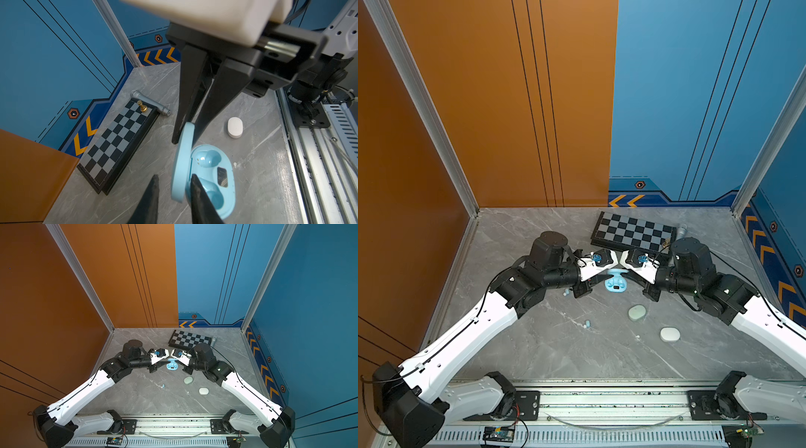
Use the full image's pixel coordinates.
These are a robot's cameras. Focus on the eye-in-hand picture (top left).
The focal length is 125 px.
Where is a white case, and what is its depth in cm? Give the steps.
Pixel: (235, 127)
Edges: (235, 117), (235, 138)
Span in the image = 138 - 117 = 21 px
Real span ≈ 6.2 cm
Distance = focal length * real span / span in the image = 125 * 6.2 / 21 = 36.9 cm
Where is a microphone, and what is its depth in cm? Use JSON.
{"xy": [149, 103], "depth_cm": 52.3}
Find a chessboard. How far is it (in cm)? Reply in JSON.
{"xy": [118, 143], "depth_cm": 45.4}
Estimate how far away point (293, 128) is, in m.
0.347
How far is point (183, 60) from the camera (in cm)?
9.4
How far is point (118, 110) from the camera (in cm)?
62.0
